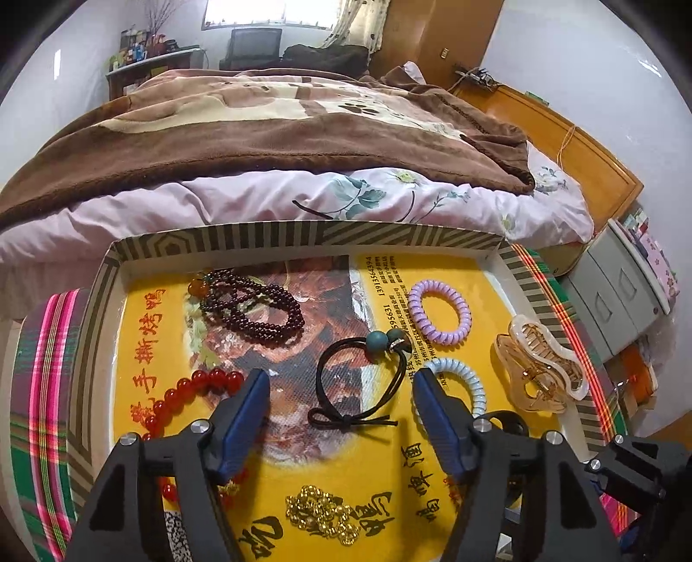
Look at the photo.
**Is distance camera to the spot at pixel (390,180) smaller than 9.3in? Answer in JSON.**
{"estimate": false}

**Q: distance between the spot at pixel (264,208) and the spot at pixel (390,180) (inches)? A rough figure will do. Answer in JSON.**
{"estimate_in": 8}

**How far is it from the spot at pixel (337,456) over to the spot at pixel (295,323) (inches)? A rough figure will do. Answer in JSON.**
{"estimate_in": 3}

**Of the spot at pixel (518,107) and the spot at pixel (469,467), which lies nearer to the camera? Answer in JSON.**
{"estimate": "spot at pixel (469,467)"}

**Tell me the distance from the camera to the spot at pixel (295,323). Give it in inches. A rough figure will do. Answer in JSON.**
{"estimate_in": 6}

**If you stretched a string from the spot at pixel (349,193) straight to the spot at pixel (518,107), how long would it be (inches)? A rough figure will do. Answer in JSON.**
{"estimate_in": 63}

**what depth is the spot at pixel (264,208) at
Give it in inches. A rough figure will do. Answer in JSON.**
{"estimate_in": 12}

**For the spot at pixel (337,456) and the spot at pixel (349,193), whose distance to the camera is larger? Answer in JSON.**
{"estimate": "spot at pixel (349,193)"}

